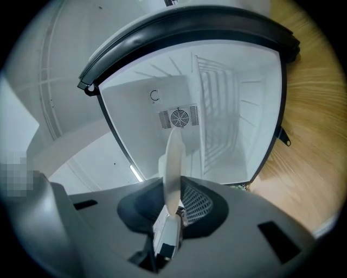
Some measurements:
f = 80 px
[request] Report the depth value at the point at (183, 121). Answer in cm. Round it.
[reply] 35 cm
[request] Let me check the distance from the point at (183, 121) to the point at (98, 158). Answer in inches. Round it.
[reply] 90 in
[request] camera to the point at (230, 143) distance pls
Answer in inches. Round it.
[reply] 13 in
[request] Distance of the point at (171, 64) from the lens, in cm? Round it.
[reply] 15 cm
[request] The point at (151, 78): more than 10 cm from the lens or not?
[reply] yes
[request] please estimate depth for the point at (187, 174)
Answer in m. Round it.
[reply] 0.30 m
